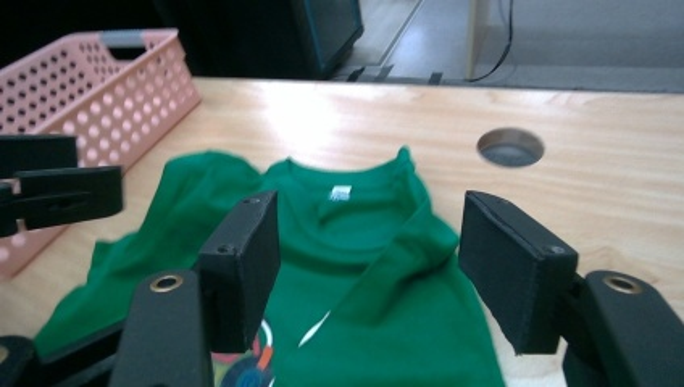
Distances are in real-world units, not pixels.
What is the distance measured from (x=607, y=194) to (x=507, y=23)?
5.983ft

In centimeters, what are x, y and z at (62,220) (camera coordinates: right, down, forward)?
(-12.0, 1.2, 14.9)

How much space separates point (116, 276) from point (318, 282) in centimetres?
14.6

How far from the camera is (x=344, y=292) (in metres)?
0.218

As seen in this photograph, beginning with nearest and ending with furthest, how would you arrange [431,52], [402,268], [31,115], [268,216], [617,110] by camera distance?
[268,216] < [402,268] < [617,110] < [31,115] < [431,52]

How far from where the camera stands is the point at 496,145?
28.6cm

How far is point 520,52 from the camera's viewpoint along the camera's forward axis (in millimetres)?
1550

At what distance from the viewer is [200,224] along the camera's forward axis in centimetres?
25.0

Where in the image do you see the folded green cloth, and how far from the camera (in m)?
(387, 282), 0.198 m

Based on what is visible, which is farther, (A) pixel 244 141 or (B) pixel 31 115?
(B) pixel 31 115

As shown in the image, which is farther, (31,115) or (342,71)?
(342,71)

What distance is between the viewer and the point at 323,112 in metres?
0.368

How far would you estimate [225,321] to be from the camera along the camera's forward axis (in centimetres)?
7.2

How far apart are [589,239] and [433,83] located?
142.2cm

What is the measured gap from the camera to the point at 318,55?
148.5cm

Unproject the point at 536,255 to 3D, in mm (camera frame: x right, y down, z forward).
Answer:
(38, 12, 68)

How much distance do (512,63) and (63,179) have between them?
169.9 centimetres

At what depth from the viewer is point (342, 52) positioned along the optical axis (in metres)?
1.690
